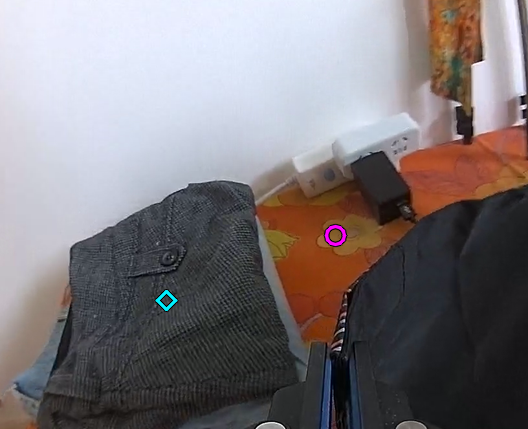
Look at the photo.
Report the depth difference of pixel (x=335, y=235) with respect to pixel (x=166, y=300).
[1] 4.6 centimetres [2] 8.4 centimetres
2
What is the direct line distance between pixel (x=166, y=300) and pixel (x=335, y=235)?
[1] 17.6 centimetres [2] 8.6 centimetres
1
